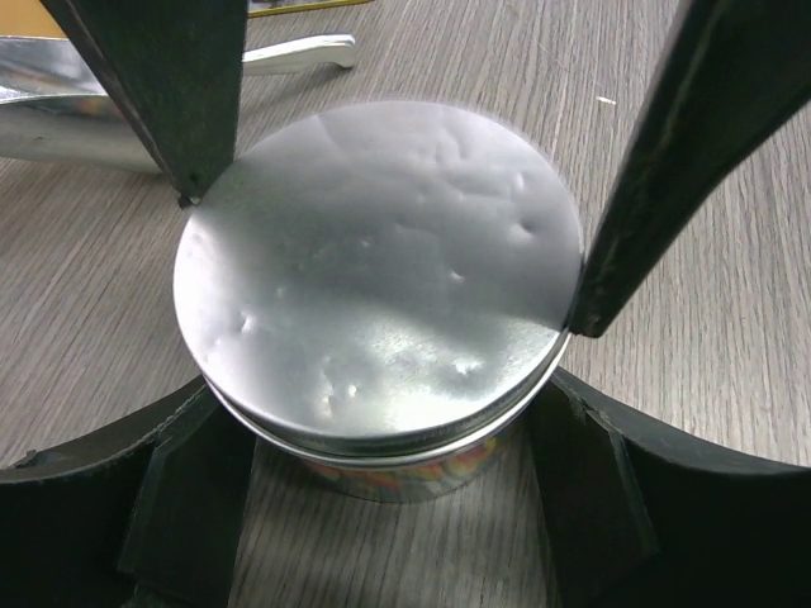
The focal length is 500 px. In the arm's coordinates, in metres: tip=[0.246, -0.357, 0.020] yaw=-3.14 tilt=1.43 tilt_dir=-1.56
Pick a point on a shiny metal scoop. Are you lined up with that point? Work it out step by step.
Shiny metal scoop: at (60, 117)
Where the gripper would land if lowered vertically: (395, 367)
Offset right in the image ≈ -0.098 m
Offset up in the image ≈ 0.063 m
Image right, in the arm's axes = (cos(yaw), sin(yaw)) = (cos(-3.14), sin(-3.14)) = (-1.000, -0.002)
Image up, in the arm's axes = (-sin(yaw), cos(yaw)) = (0.002, -1.000)
Move = offset right · image right + offset up · image up = -0.098 · (-1.000, -0.002) + 0.063 · (0.002, -1.000) = (0.098, -0.063) m
Target = tip + move = (0.246, -0.357) + (0.098, -0.063) = (0.344, -0.420) m
Length of the move = √(0.098² + (-0.063)²) = 0.117 m
Lined up (within 0.02 m)? 0.117 ≥ 0.02, so no
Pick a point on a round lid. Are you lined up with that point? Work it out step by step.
Round lid: at (378, 265)
Where the gripper would land if lowered vertically: (395, 367)
Offset right in the image ≈ 0.001 m
Offset up in the image ≈ -0.006 m (as if seen from straight overhead; perspective puts the point's pixel above the landing spot)
Image right, in the arm's axes = (cos(yaw), sin(yaw)) = (cos(-3.14), sin(-3.14)) = (-1.000, -0.002)
Image up, in the arm's axes = (-sin(yaw), cos(yaw)) = (0.002, -1.000)
Move = offset right · image right + offset up · image up = 0.001 · (-1.000, -0.002) + (-0.006) · (0.002, -1.000) = (-0.001, 0.006) m
Target = tip + move = (0.246, -0.357) + (-0.001, 0.006) = (0.245, -0.351) m
Length of the move = √((-0.001)² + 0.006²) = 0.006 m
Lined up (within 0.02 m)? 0.006 < 0.02, so yes
